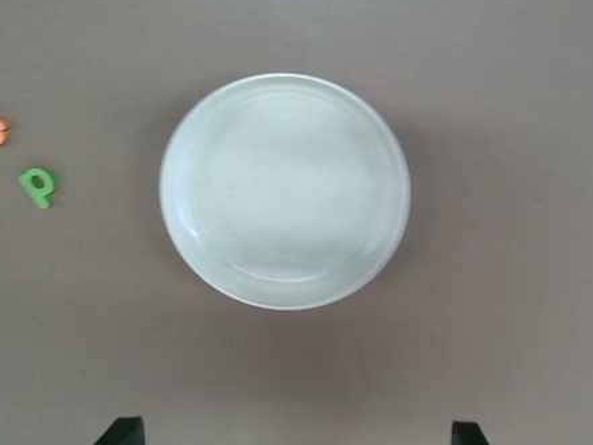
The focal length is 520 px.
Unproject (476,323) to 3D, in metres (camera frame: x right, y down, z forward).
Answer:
(0.170, 0.095, 0.477)

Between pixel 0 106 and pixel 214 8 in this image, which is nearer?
pixel 214 8

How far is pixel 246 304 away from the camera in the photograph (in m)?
0.48

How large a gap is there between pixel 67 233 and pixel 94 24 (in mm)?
175

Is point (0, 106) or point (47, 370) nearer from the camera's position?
point (0, 106)

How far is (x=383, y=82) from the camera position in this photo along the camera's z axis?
41.3 cm

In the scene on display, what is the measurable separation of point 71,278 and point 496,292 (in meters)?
0.39

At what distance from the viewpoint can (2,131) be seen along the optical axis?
43.4 cm

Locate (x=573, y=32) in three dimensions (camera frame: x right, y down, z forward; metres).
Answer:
(0.216, -0.148, 0.393)

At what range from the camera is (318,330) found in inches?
19.14

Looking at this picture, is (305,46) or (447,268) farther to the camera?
(447,268)

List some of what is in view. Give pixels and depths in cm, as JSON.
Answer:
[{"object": "beige plate", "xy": [285, 192], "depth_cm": 44.0}]

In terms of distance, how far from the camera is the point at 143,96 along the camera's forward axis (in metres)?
0.43

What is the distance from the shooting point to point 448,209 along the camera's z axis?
17.44 inches

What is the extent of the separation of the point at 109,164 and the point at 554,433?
506 mm

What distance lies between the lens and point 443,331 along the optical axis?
0.48 m

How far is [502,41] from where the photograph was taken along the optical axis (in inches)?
15.66

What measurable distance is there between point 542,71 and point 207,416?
0.44 m
